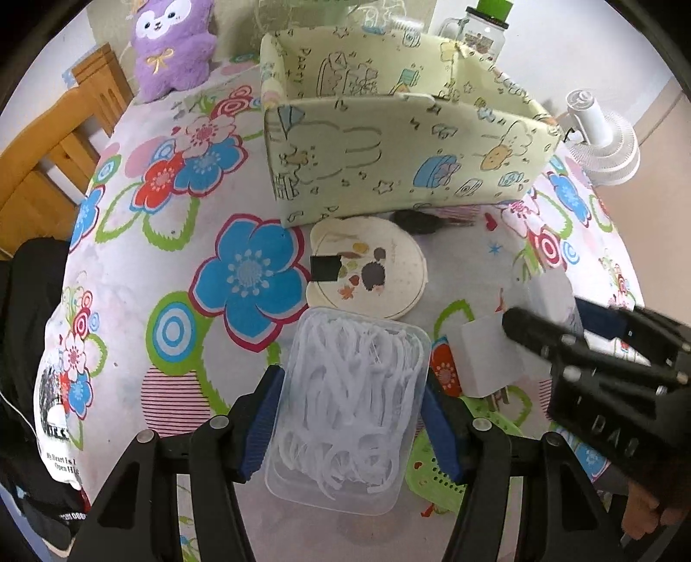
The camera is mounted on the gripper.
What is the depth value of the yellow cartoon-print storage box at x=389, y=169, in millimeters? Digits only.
133

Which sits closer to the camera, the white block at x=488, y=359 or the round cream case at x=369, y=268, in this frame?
white block

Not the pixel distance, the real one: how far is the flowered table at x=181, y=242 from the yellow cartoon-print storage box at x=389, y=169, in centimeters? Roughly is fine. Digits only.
15

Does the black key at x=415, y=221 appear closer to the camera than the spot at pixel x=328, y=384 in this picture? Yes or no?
No.

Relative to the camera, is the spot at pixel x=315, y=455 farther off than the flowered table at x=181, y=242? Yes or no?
No.

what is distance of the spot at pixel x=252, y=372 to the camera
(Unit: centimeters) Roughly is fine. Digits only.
15

